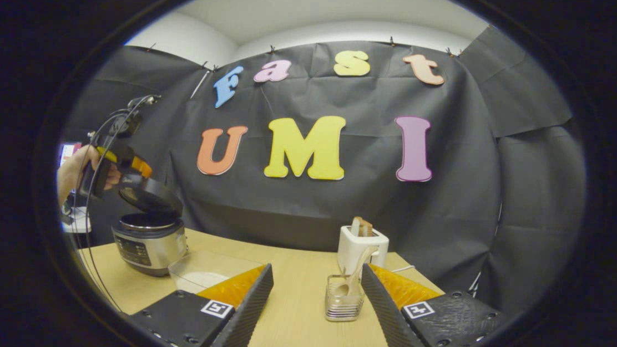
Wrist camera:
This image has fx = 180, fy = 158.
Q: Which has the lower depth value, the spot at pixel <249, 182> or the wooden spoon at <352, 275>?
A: the wooden spoon at <352, 275>
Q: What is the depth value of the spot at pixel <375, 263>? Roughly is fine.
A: 44 centimetres
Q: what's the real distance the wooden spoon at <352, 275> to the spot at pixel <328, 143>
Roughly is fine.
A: 59 centimetres
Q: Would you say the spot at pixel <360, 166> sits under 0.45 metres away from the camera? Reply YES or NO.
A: NO
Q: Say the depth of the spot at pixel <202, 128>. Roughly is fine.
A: 99 centimetres
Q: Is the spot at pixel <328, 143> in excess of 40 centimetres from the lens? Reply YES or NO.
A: YES
